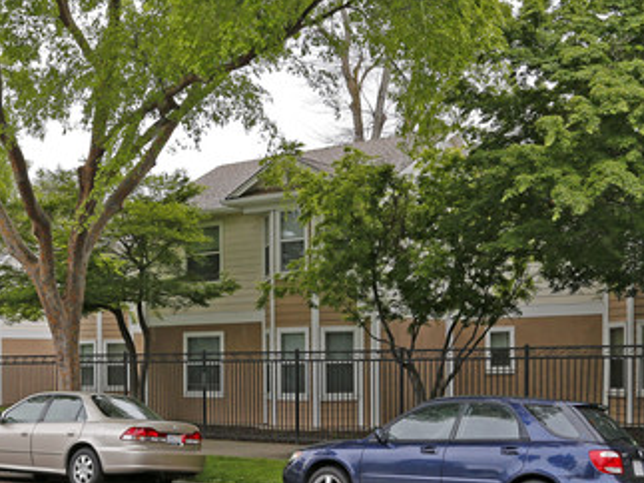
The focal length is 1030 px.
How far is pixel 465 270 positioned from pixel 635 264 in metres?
2.96

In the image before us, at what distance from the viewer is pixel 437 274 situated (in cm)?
1873

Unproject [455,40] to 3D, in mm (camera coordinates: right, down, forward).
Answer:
(2047, -3090, 16426)

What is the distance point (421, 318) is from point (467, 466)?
8687 mm

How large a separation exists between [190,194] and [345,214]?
631 cm

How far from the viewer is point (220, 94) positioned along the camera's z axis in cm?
1904

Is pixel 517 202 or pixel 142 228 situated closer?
pixel 517 202

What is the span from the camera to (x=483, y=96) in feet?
57.6

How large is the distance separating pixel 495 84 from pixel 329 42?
3176 mm

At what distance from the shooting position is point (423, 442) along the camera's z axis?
1118 cm

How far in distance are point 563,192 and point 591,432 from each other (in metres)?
4.14

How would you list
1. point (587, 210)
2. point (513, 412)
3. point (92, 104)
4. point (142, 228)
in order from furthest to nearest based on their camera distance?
point (142, 228), point (92, 104), point (587, 210), point (513, 412)

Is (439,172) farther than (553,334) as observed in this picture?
No

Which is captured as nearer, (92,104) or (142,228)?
(92,104)

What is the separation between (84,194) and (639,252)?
977 centimetres

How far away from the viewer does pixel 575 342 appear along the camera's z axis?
2467 centimetres

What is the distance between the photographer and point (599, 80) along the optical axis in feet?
46.6

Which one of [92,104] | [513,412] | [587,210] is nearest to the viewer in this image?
[513,412]

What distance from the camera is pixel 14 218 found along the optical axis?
24.7m

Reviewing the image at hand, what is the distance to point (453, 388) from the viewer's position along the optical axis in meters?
25.5

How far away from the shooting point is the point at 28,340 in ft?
134

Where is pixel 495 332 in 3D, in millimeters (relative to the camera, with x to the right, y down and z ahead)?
(4272, 2263, 25803)

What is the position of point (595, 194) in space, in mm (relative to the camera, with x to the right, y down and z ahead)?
(3533, -593, 13808)
